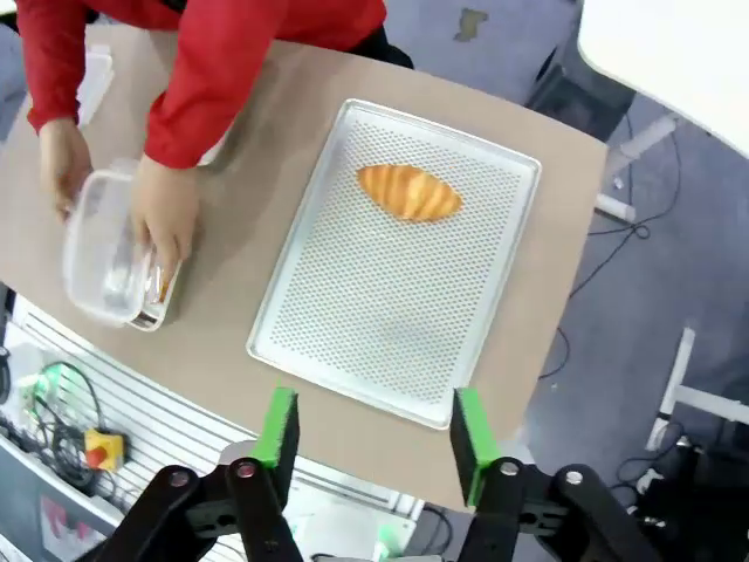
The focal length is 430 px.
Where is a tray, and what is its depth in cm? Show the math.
Position in the image: (352, 329)
Edges: (346, 395), (446, 127)
Size in pixels = √((446 - 346)² + (395 - 127)²) = 286 px
Physical size ≈ 41.1 cm
Depth = focal length · physical size / size in pixels = 430 · 41.1 / 286 = 61.8 cm
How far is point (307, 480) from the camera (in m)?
0.718
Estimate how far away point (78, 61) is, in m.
0.453
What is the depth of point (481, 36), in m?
1.529
